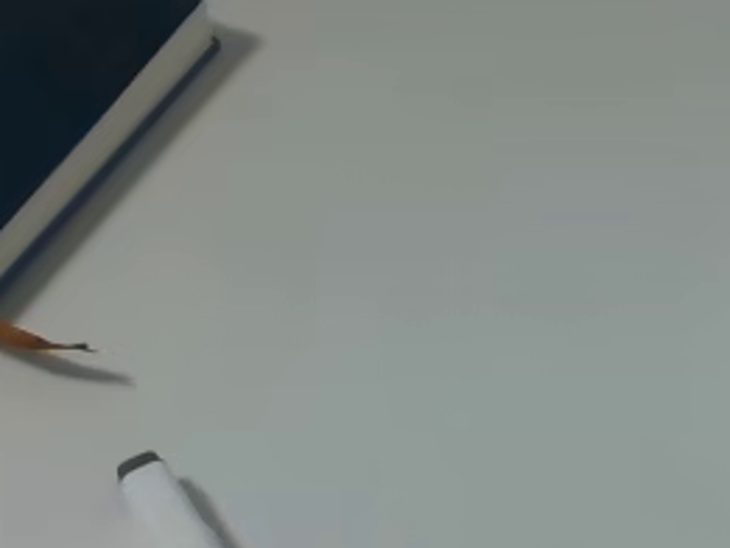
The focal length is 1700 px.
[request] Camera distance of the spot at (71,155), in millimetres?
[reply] 517 millimeters
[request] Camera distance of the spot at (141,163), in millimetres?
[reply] 538 millimeters
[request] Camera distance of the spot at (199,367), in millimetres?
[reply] 479 millimeters
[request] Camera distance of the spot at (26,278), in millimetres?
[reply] 510 millimeters
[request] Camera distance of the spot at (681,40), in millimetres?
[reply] 552 millimeters
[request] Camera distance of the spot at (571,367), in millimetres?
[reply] 465 millimeters
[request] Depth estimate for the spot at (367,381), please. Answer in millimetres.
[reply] 469 millimeters
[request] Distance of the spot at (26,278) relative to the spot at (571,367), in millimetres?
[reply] 164 millimeters
